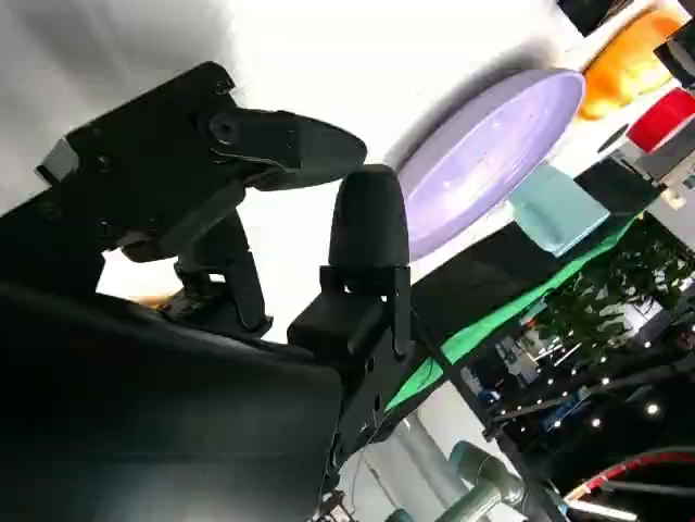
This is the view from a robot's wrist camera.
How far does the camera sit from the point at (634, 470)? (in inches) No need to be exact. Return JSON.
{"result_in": 185}
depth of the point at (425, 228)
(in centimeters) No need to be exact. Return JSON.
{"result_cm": 39}
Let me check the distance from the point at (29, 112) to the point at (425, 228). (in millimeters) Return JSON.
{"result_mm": 318}
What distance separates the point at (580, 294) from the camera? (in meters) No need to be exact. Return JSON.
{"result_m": 4.41}
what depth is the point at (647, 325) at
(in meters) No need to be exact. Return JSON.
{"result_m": 4.45}
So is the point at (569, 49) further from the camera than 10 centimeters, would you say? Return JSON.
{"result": true}
